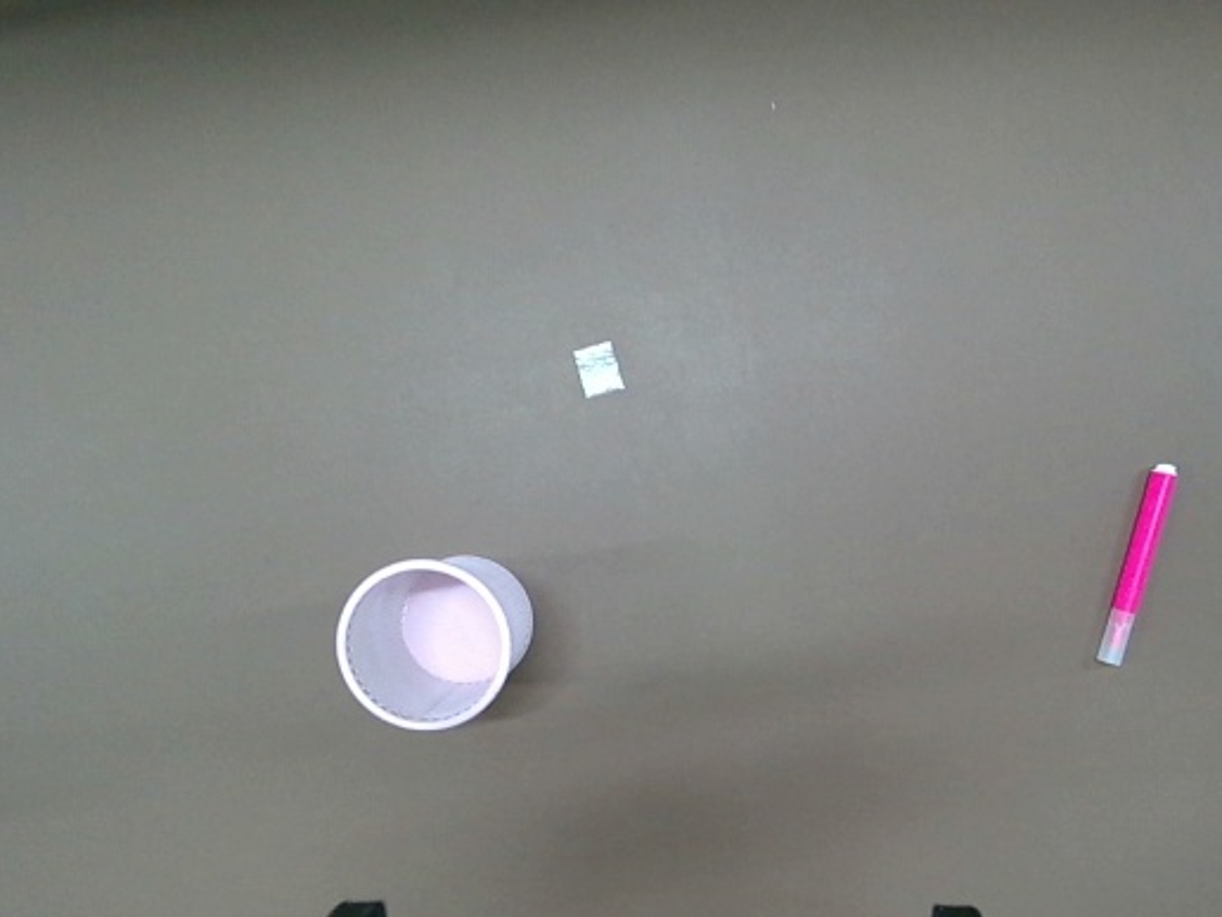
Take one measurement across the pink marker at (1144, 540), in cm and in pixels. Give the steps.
Physical span ≈ 13.0 cm
Edge pixels: (1109, 664), (1166, 466)
Span in the image = √((1166 - 1109)² + (664 - 466)²) = 206 px
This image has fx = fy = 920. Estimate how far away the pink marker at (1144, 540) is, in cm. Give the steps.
Distance from the camera = focal length × physical span / span in the image = 920 × 13.0 / 206 = 58.1 cm
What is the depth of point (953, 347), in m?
0.565
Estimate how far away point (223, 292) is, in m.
0.538
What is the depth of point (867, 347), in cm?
56.2
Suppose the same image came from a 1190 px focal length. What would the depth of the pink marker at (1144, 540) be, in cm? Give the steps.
Distance from the camera = focal length × physical span / span in the image = 1190 × 13.0 / 206 = 75.1 cm
